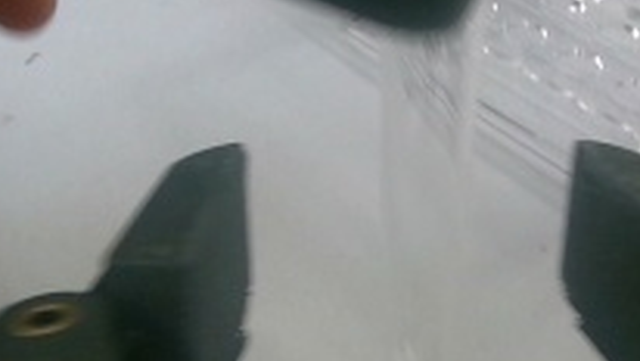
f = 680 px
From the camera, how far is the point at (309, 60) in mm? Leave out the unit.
298
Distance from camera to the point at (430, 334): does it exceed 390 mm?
No.
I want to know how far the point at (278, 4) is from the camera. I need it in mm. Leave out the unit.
331
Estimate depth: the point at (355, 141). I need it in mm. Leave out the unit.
261
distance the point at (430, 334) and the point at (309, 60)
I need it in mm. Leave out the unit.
144
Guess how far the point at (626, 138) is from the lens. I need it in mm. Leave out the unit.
220
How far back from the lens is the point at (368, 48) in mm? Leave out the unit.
302
